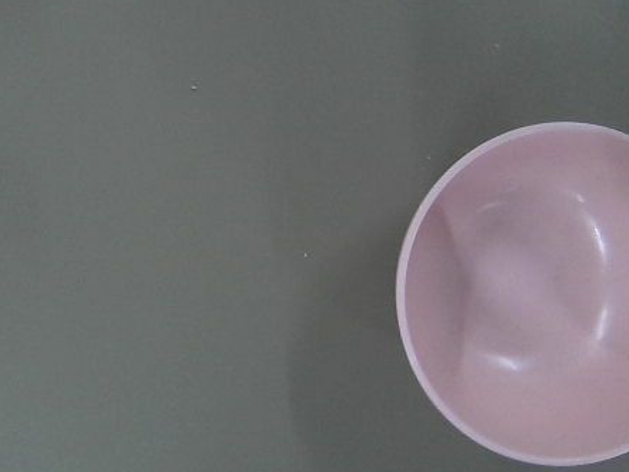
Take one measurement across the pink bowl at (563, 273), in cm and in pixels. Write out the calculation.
Actual size: about 13.2 cm
Edges: (561, 123), (561, 464)
Apparent size = 464 - 123 = 341 px
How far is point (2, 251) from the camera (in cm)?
30.2
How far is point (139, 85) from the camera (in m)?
0.307
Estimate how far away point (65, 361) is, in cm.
30.3
